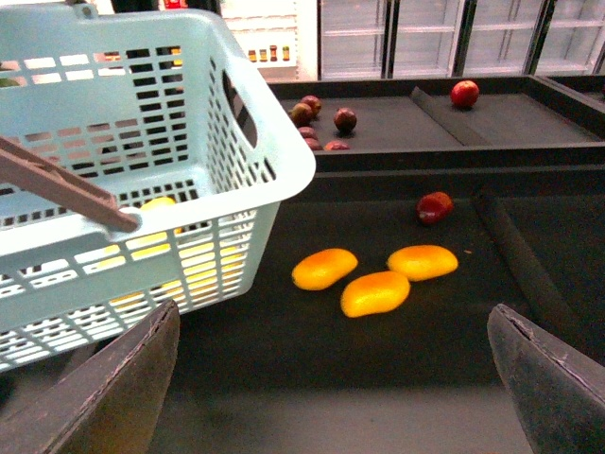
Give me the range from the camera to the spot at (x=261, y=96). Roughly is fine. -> 30 centimeters from the camera.
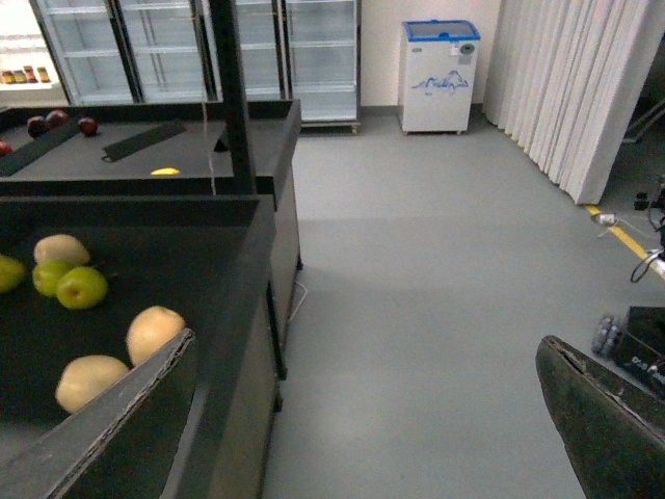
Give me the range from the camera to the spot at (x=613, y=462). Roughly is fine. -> 8 centimeters from the camera.
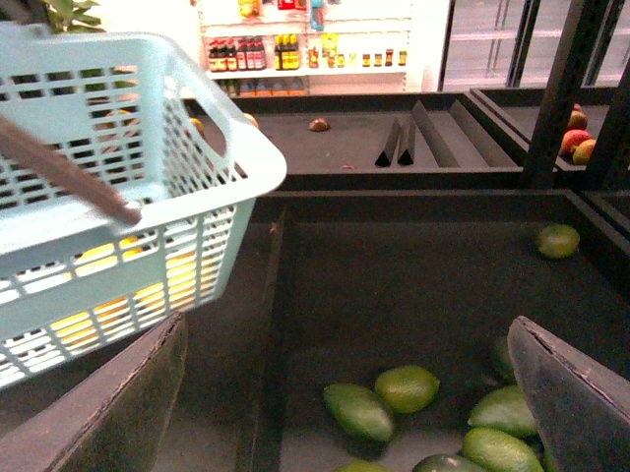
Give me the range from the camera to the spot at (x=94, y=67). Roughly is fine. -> 38 centimeters from the camera.
